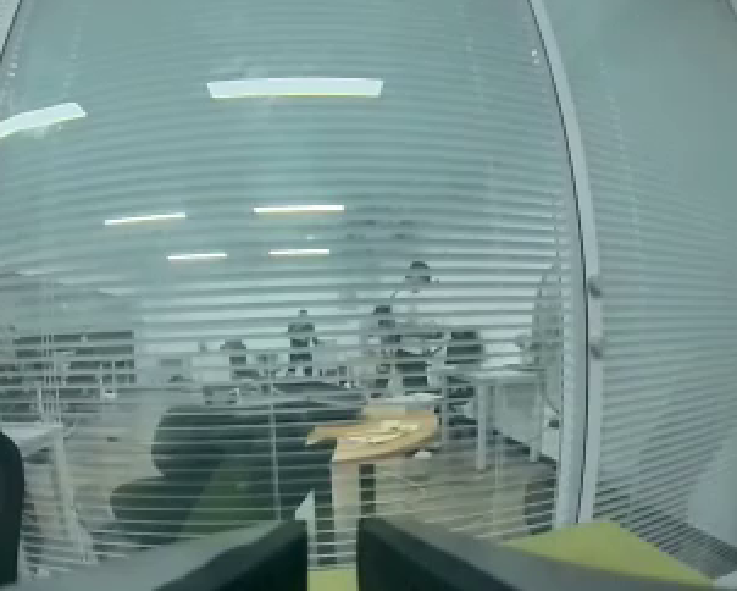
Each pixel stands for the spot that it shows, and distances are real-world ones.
How far is the spot at [203, 57] away from the spot at [345, 548]? Reply in plain English.
Approximately 842 millimetres.
Between the spot at [655, 382] and the spot at [203, 57], which is at greater depth? Reply in plain English.
Looks like the spot at [655, 382].
I want to know how far the spot at [474, 340] is from the camera. Reply in plain English.
Around 564 millimetres.
If I'm looking through this camera, how far away is the spot at [196, 174]? Reply in plain English.
It's roughly 511 millimetres from the lens.
how far the spot at [474, 340] from the spot at [196, 174]
Reply in plain English.
Estimated: 494 millimetres.
